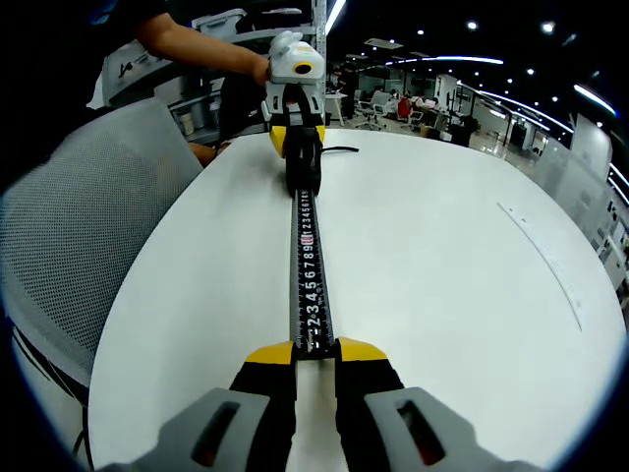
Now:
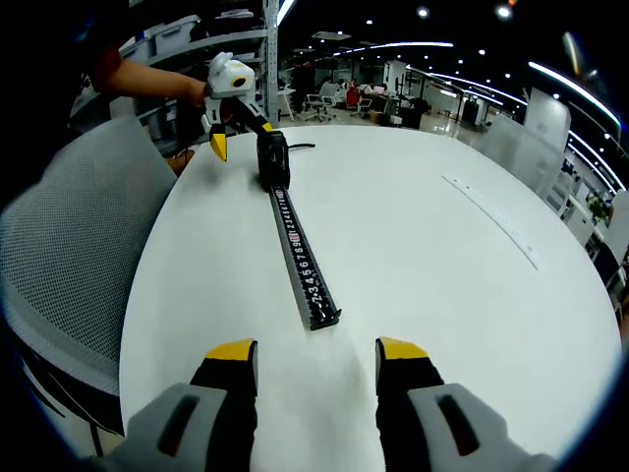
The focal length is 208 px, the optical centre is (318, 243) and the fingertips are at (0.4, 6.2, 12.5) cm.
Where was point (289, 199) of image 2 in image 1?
[313, 199]
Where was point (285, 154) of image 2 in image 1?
[316, 152]
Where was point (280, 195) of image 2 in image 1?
[305, 195]
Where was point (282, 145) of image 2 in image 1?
[313, 140]
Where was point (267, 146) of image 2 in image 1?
[295, 140]
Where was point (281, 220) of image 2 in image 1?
[296, 220]
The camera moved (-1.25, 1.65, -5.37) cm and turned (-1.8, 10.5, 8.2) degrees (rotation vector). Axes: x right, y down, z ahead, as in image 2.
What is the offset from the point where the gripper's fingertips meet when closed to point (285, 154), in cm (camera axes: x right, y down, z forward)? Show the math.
Same point in image 1: (316, 152)
Lens distortion: too large to triangulate
Depth ≈ 28.6 cm
Right of the camera ≈ -4.9 cm
Down from the camera ≈ -13.1 cm
From the fingertips = (right, down, depth) - fingertips = (-4.9, -13.1, 28.6) - (0.4, 6.2, 12.5) = (-5.3, -19.3, 16.1) cm
If I closed now, would that point be between the fingertips? no
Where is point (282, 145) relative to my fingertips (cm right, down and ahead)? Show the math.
Same point in image 1: (313, 140)
Lens distortion: too large to triangulate
Depth ≈ 27.8 cm
Right of the camera ≈ -5.3 cm
Down from the camera ≈ -14.4 cm
From the fingertips = (right, down, depth) - fingertips = (-5.3, -14.4, 27.8) - (0.4, 6.2, 12.5) = (-5.7, -20.6, 15.3) cm
If I closed now, would that point be between the fingertips? no
